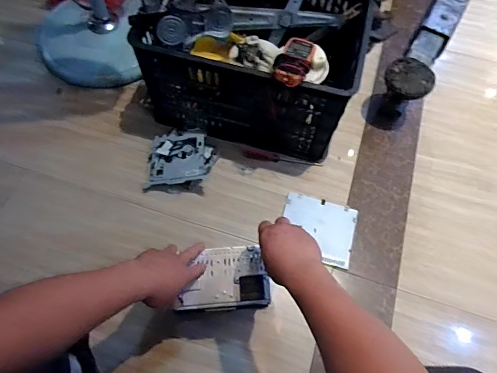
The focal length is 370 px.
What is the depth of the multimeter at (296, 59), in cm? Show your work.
Opposite edges: (307, 40), (281, 83)
Physical size across the view ~ 9.9 cm
Size in the image = sqrt((307 - 281)**2 + (83 - 40)**2) = 50 px
Depth = focal length * physical size / size in the image = 370 * 9.9 / 50 = 73.3 cm
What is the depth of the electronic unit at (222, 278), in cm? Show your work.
Opposite edges: (175, 301), (270, 295)
Physical size across the view ~ 16.9 cm
Size in the image = sqrt((270 - 175)**2 + (301 - 295)**2) = 95 px
Depth = focal length * physical size / size in the image = 370 * 16.9 / 95 = 65.8 cm
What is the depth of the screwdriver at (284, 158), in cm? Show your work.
Opposite edges: (243, 153), (323, 162)
Physical size across the view ~ 21.3 cm
Size in the image = sqrt((323 - 243)**2 + (162 - 153)**2) = 81 px
Depth = focal length * physical size / size in the image = 370 * 21.3 / 81 = 97.3 cm
